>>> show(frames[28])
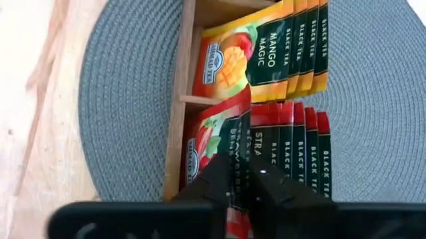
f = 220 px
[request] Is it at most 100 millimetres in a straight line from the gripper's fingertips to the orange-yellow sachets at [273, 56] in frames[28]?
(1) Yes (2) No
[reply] 1
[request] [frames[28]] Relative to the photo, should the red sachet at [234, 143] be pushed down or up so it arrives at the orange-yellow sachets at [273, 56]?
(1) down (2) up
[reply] 2
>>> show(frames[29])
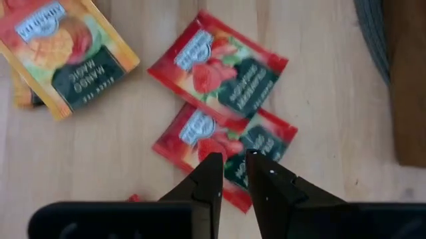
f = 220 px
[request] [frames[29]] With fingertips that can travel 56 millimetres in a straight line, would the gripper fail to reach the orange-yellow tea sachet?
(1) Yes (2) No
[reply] 1
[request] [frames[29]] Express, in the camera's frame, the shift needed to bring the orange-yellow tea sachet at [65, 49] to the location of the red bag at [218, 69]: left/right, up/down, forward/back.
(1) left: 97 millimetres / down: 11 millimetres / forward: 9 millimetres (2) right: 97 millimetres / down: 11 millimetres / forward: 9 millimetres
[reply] 2
